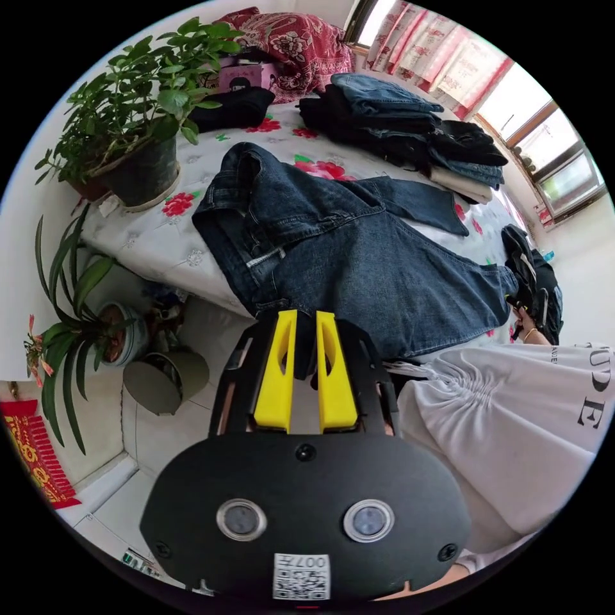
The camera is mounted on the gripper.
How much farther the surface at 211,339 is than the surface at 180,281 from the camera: 787 mm.
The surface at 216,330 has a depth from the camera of 1146 mm.
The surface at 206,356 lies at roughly 1108 mm from the camera.
